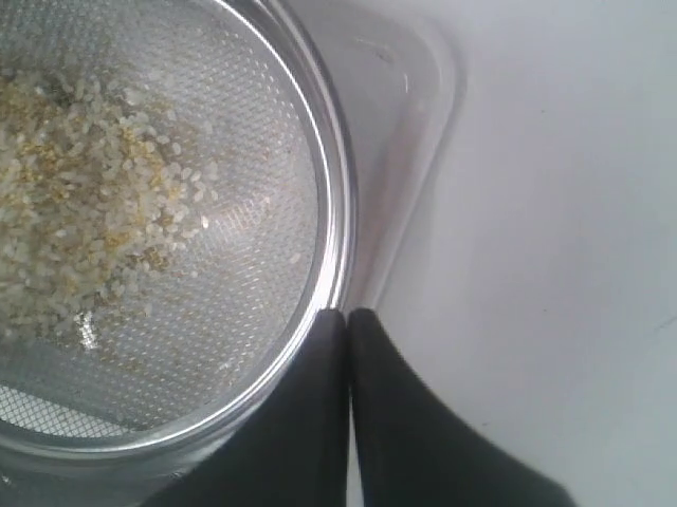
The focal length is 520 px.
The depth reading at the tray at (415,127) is 21.7 centimetres.
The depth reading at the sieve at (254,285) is 21.5 centimetres.
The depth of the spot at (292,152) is 21.0 centimetres.
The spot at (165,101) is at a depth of 21.1 centimetres.
